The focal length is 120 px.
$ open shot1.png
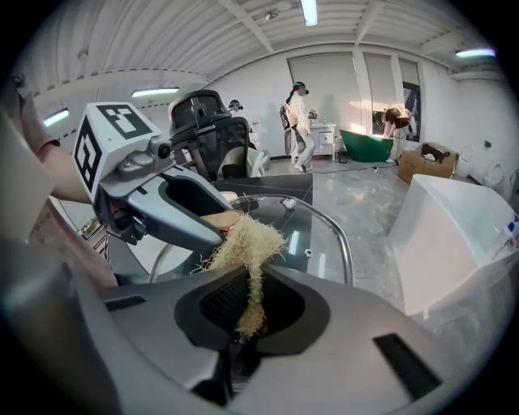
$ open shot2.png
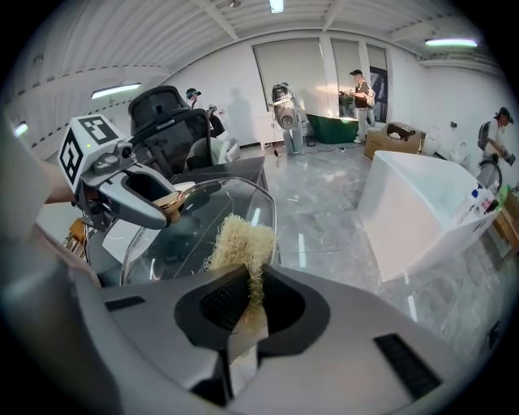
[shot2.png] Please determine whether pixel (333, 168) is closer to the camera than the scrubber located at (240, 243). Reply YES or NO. NO
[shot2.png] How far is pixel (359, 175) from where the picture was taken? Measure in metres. approx. 1.36 meters
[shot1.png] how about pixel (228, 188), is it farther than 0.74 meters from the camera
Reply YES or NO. NO
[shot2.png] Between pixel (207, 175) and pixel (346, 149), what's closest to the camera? pixel (207, 175)
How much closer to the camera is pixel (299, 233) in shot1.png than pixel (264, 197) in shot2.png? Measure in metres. 0.03 meters
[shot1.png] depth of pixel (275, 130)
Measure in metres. approx. 2.87 meters
